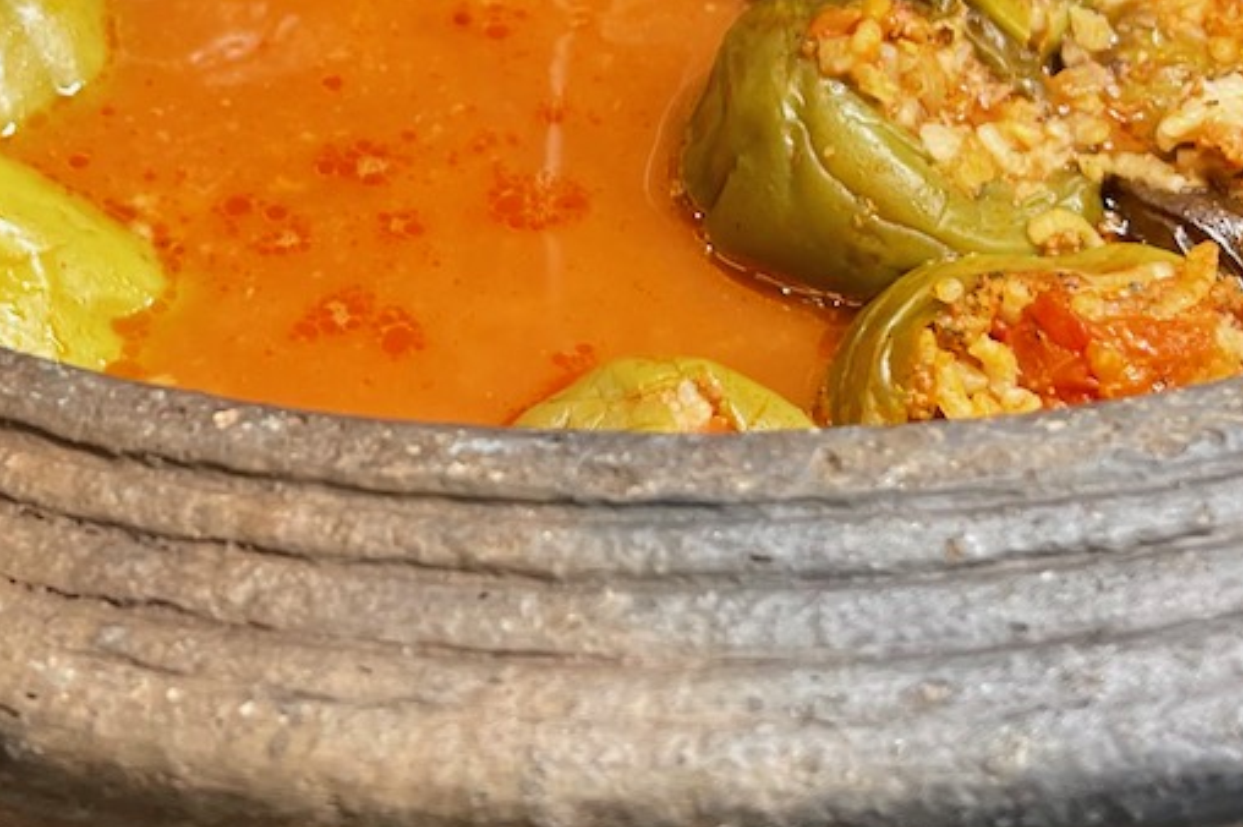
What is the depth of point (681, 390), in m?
0.437
